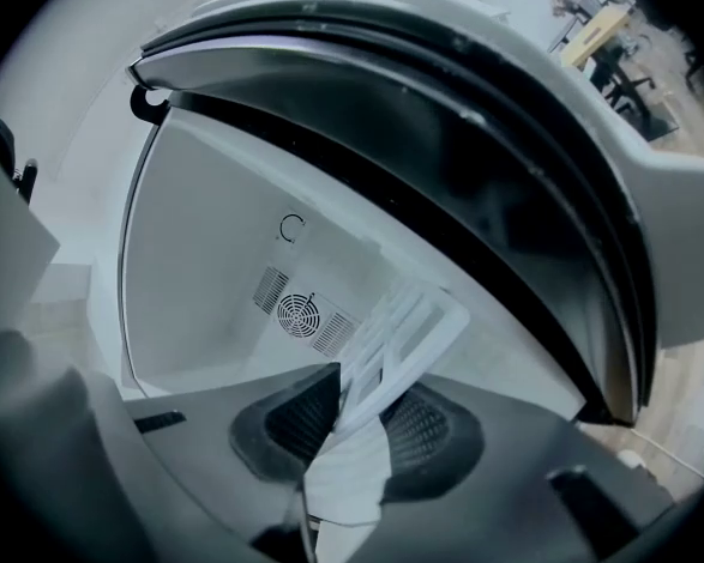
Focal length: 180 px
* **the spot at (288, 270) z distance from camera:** 0.291 m
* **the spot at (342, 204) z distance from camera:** 0.072 m
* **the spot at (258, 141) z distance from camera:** 0.065 m
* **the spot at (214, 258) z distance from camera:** 0.215 m
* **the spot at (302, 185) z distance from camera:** 0.076 m
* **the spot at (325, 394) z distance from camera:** 0.091 m
